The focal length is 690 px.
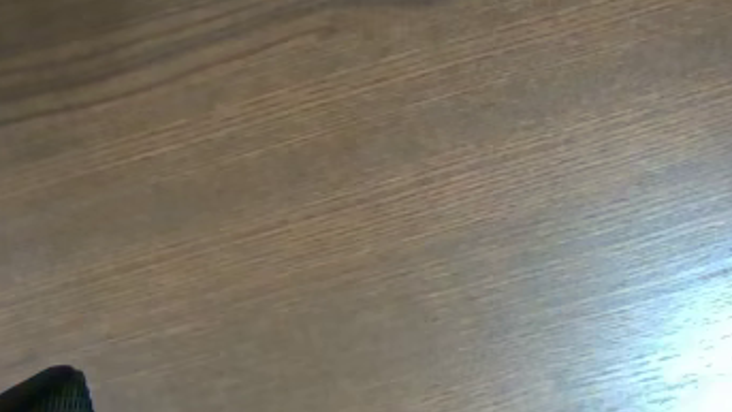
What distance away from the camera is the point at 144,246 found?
311mm

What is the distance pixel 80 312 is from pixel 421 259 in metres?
0.151

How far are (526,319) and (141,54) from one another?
0.203 m

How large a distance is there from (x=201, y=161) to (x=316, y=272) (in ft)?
0.227

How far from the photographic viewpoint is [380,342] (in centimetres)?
31.2

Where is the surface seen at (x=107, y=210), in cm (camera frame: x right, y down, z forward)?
(-11.1, 0.1, 30.9)

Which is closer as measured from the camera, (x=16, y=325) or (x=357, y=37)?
(x=357, y=37)

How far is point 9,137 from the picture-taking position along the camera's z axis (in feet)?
1.007

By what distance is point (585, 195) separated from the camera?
0.985 feet

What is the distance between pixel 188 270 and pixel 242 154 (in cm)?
5.6

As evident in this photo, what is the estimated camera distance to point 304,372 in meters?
0.315

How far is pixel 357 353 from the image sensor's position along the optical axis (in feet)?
1.028

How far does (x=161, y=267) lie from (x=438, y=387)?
133 mm

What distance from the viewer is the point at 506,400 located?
0.313m

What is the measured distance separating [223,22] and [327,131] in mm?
64

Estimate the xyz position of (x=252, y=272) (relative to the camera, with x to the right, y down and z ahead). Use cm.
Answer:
(-4.9, 2.8, 31.0)

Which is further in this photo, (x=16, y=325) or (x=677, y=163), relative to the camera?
(x=16, y=325)

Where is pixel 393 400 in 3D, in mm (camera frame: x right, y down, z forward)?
(13, 86, 315)

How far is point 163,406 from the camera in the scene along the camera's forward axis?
1.049 feet

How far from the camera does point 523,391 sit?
12.31 inches
